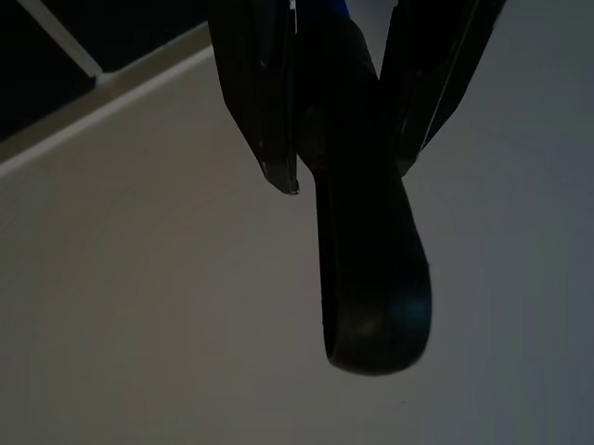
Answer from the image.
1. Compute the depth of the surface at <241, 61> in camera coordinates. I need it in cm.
6.2cm.
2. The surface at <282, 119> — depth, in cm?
7.1cm.
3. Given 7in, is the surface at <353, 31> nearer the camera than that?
Yes.
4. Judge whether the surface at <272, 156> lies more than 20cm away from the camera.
No.
